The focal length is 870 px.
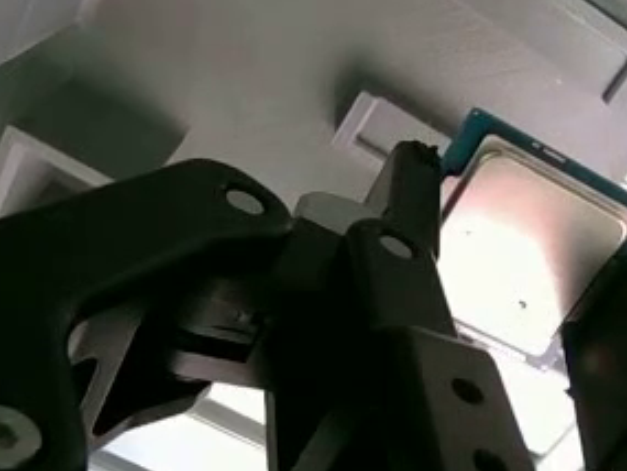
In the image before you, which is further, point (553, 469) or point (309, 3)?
point (553, 469)

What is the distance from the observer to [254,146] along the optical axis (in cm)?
24.7

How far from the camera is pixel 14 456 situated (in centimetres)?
6.9

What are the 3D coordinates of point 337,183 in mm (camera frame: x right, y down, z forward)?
(7, -14, 248)

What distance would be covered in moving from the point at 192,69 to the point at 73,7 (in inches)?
1.23

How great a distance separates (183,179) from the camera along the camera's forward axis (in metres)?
0.112

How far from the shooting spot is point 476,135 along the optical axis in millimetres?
139

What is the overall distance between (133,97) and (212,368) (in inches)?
5.89

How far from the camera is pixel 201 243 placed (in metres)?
0.102

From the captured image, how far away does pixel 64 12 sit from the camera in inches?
8.77

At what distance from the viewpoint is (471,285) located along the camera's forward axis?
0.148m

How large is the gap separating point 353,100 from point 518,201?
0.104m

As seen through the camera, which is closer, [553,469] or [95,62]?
[95,62]

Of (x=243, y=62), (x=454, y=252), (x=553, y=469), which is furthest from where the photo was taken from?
(x=553, y=469)

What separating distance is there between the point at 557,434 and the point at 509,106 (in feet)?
0.392

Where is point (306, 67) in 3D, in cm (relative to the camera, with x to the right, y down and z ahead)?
(-0.1, -4.4, 23.5)

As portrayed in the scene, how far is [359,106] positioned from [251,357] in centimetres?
12.5

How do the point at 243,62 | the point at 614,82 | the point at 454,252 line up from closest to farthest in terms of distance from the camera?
the point at 454,252 < the point at 614,82 < the point at 243,62

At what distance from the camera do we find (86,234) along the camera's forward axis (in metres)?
0.097

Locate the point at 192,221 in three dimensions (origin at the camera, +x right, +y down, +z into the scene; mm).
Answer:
(-14, -1, 105)

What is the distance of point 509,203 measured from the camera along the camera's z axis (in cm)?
14.0

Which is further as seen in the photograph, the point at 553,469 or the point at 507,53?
the point at 553,469

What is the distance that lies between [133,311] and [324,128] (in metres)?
0.149
